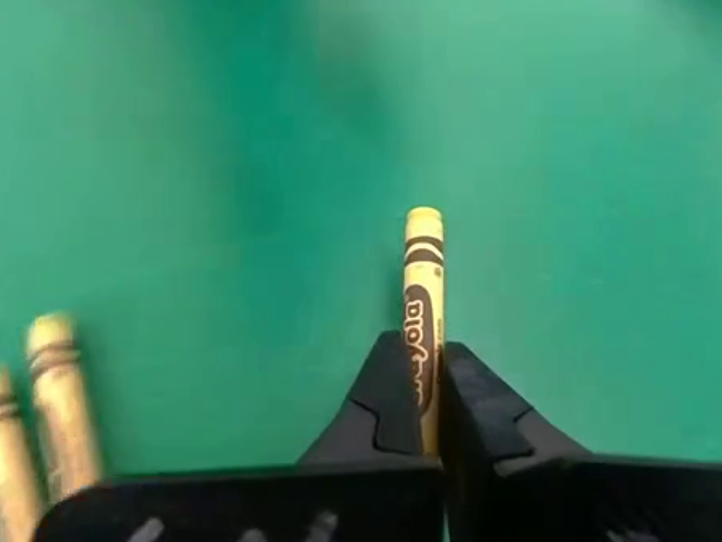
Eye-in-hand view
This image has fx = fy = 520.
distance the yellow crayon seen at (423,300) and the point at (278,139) The distance is about 86 millimetres.
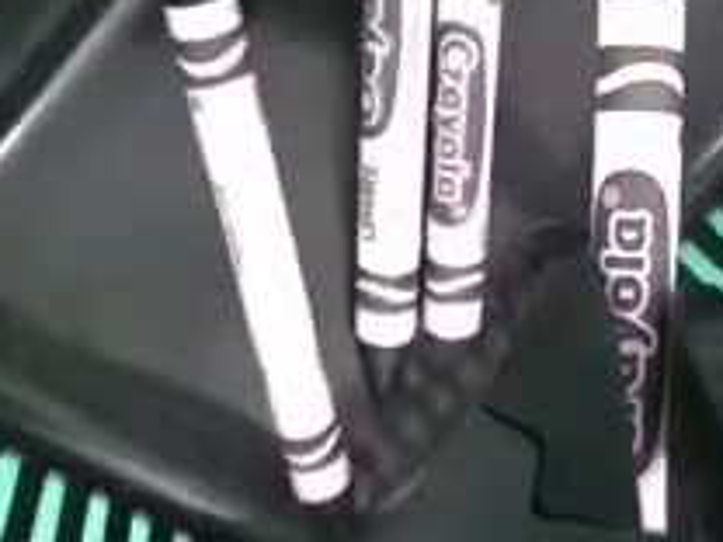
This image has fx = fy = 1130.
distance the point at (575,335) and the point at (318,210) The distance is about 79 millimetres.
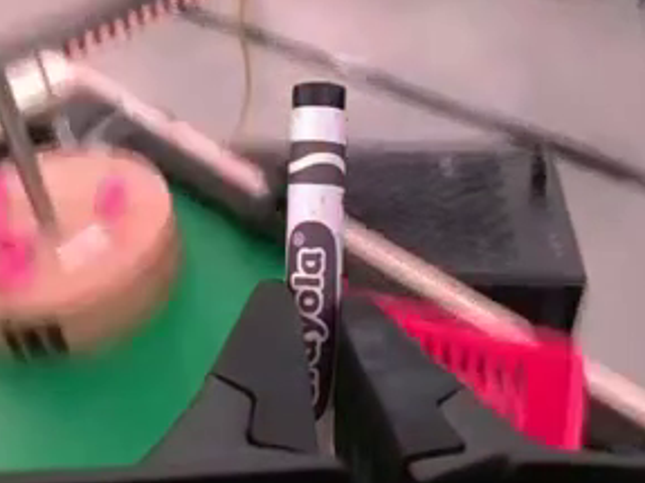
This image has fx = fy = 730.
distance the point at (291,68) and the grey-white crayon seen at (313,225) The distance is about 2134 millimetres.
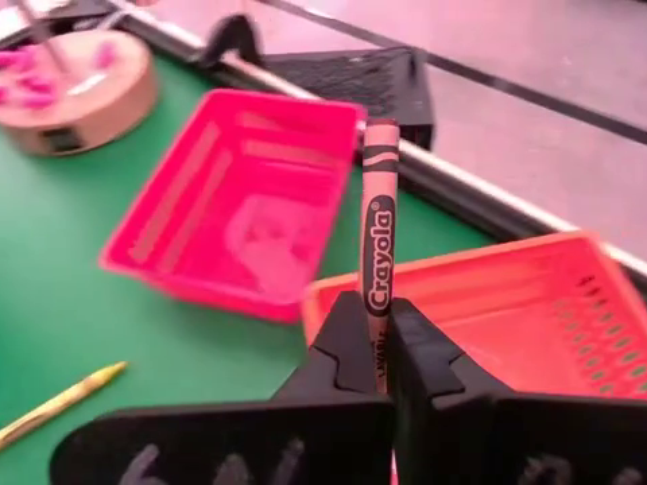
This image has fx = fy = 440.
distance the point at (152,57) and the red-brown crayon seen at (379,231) The distance is about 421 millimetres.
